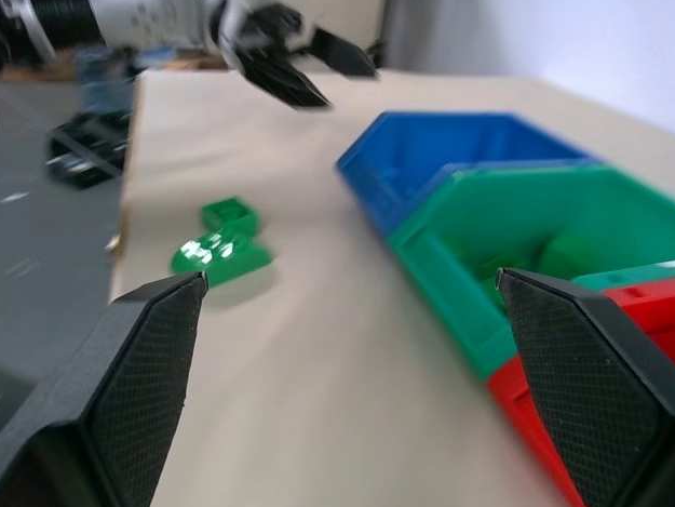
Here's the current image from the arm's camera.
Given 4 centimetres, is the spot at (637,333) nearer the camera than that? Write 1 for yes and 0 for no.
0

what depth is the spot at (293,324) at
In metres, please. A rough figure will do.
0.27 metres, roughly.

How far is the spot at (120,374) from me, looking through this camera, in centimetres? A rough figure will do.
6 centimetres from the camera.

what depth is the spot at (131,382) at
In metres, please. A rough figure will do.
About 0.06 metres from the camera.

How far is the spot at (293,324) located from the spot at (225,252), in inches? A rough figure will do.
It's about 3 inches.

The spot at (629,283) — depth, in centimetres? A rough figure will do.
Its depth is about 20 centimetres.

